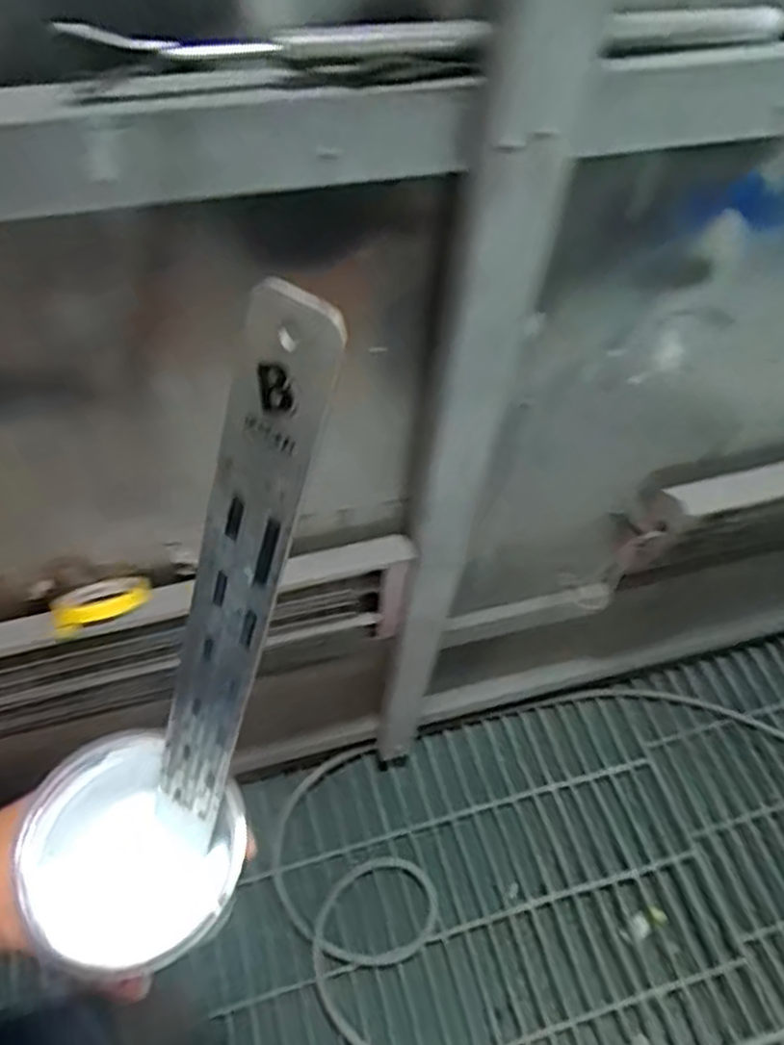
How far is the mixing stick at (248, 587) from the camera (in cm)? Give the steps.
Endpoints: (306, 290), (177, 805)
Actual size ≈ 18.2 cm
Size in pixels = √((306 − 177)² + (805 − 290)²) = 531 px
Focal length ≈ 710 px
Depth = focal length × actual size ÷ size in pixels = 710 × 18.2 ÷ 531 = 24.3 cm
